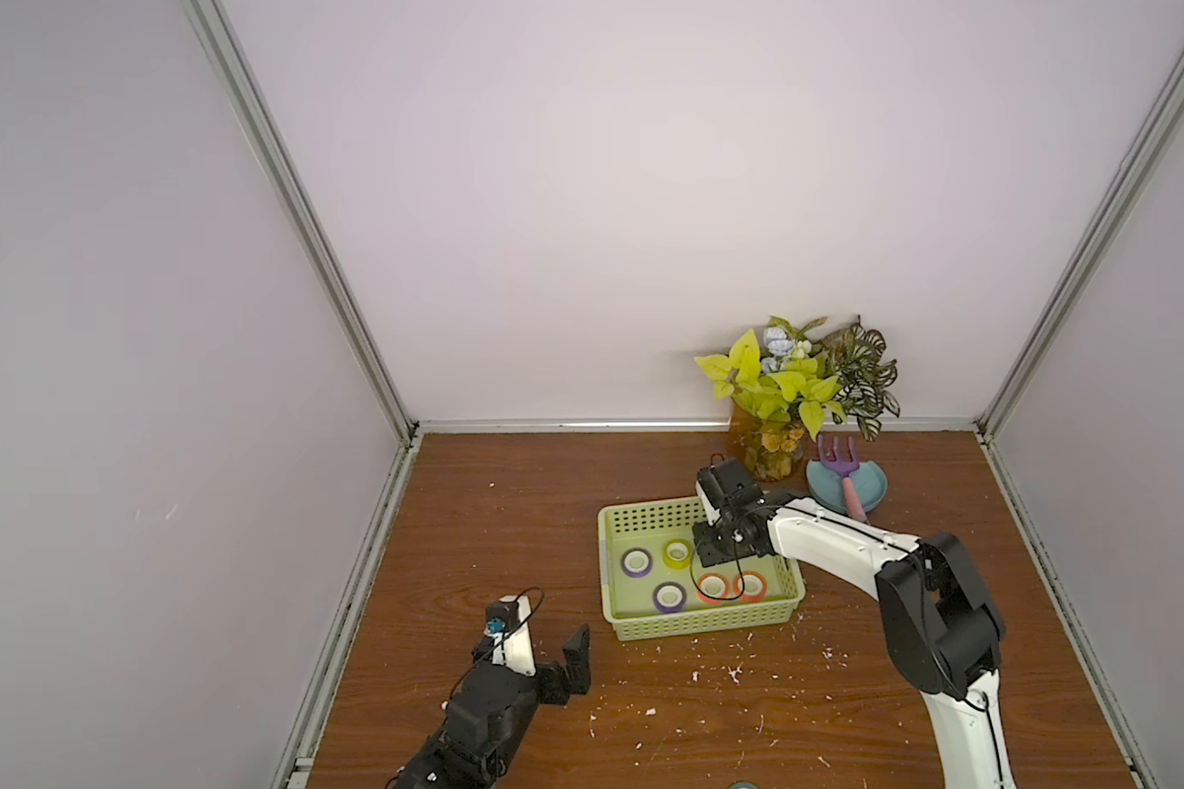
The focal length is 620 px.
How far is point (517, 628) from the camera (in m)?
0.694
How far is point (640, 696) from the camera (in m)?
0.889
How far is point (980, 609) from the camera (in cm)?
58.1
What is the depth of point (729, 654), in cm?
93.2
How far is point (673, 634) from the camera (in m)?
0.935
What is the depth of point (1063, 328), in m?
1.047
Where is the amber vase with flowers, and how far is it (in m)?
(780, 383), 0.931 m
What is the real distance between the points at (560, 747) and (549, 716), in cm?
4.6
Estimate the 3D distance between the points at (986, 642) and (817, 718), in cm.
36.0
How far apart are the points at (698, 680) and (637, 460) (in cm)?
44.8
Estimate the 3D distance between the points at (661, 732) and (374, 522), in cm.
67.5
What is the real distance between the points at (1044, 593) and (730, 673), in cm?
53.7
